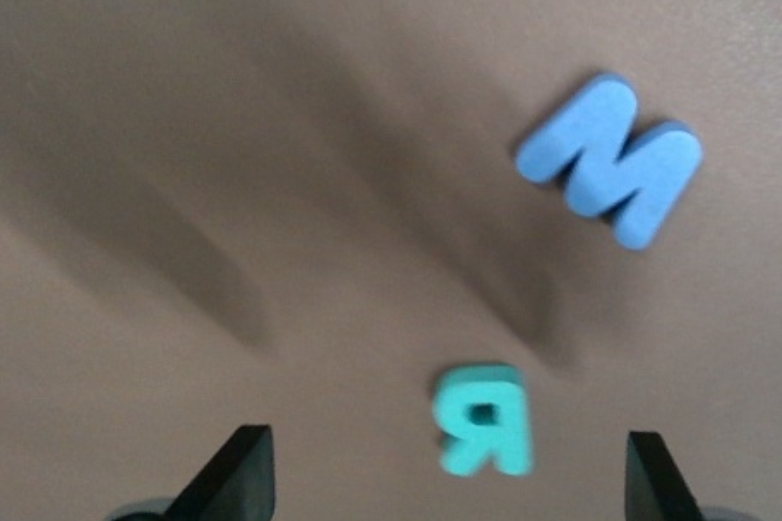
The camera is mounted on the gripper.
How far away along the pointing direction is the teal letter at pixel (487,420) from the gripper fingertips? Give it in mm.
About 24 mm.

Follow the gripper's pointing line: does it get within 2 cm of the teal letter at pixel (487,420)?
Yes.

